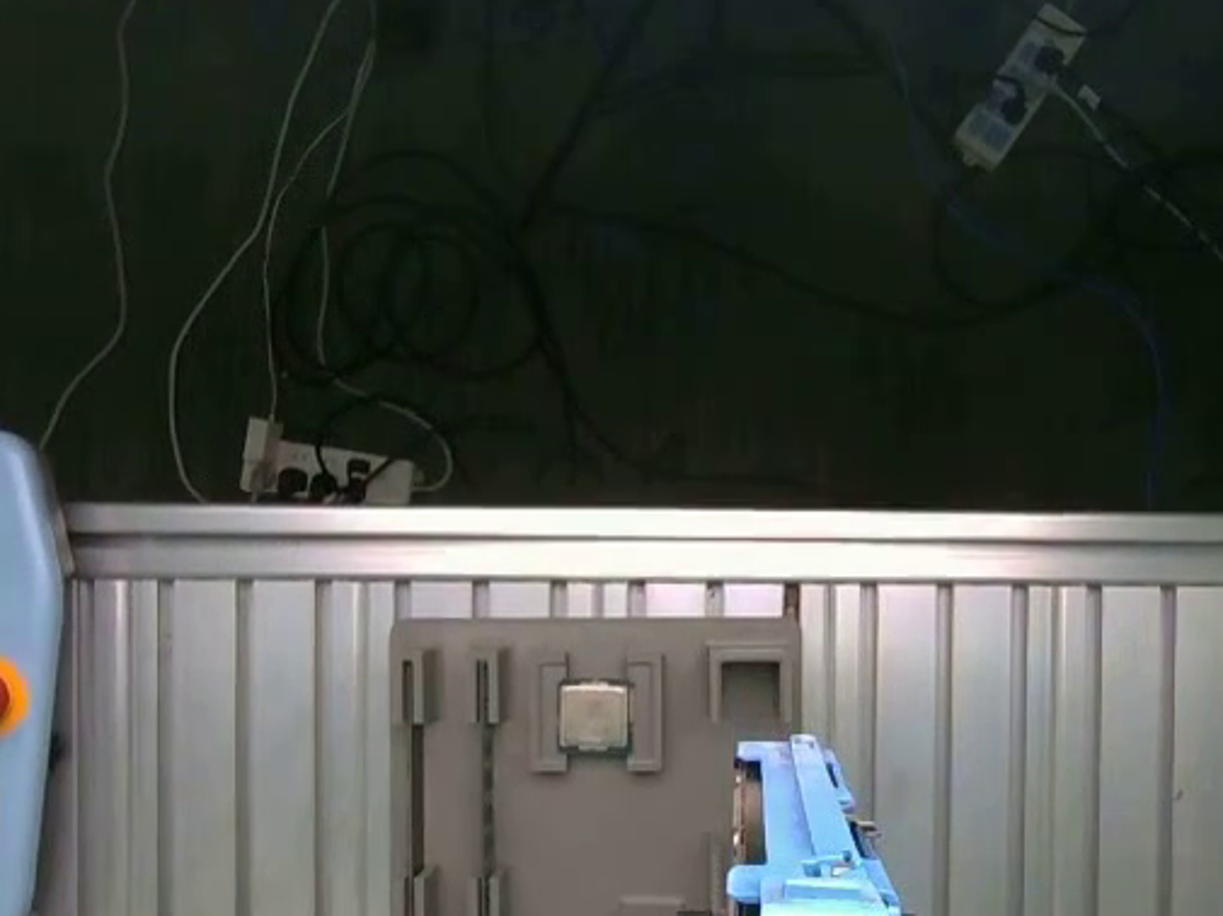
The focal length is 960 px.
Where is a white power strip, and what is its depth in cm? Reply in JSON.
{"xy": [282, 471], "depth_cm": 128.7}
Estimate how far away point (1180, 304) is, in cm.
133.5
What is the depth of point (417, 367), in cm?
130.1
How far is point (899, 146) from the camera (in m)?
1.311
